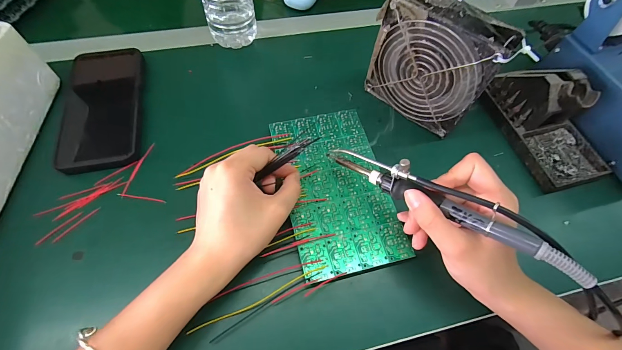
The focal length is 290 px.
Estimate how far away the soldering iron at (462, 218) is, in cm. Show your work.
Edge pixels: (330, 150), (597, 280)
Actual size across the view ≈ 22.8 cm
Apparent size = √((597 − 330)² + (280 − 150)²) = 297 px
Distance from the camera = focal length × actual size / apparent size = 290 × 22.8 / 297 = 22.3 cm
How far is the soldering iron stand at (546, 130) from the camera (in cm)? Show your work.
Edge pixels: (480, 98), (599, 97)
Actual size across the view ≈ 13.2 cm
Apparent size = √((599 − 480)² + (98 − 97)²) = 119 px
Distance from the camera = focal length × actual size / apparent size = 290 × 13.2 / 119 = 32.2 cm
